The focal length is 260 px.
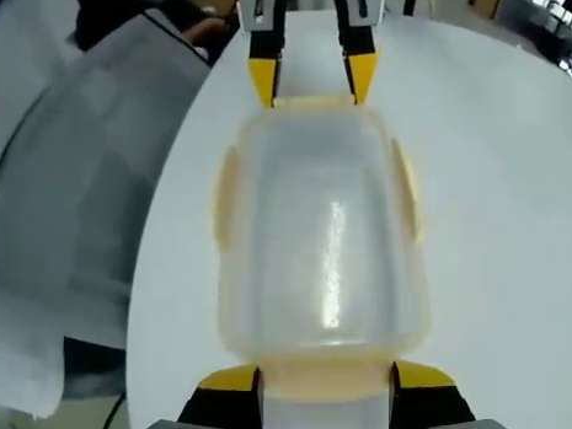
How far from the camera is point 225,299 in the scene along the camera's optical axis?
0.201 m

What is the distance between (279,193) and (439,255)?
15.2 centimetres

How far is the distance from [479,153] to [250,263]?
0.275m

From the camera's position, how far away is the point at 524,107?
275mm

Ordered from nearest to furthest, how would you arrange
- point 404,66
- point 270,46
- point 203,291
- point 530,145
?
point 270,46
point 203,291
point 530,145
point 404,66

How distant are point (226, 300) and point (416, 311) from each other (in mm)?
152

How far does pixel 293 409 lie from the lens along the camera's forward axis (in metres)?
0.154

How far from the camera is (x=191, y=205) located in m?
0.252

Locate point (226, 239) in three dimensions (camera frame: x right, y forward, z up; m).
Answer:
(-0.053, 0.227, -0.021)

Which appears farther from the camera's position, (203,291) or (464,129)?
(464,129)

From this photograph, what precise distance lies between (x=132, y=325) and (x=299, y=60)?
410mm

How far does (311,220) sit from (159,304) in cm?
15.9

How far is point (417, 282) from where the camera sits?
0.183 metres

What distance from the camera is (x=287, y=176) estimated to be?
0.247 m

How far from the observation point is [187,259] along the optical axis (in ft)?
0.737

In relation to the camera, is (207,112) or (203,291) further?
(207,112)

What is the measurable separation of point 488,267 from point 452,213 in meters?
0.062

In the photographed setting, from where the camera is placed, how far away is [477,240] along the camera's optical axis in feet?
0.623

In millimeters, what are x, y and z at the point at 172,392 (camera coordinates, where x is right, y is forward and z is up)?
(-105, 170, -147)

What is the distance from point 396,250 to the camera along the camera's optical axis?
19.9 centimetres

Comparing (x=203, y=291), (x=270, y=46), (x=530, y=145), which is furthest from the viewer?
(x=530, y=145)

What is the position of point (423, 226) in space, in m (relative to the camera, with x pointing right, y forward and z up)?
(0.119, 0.205, -0.009)
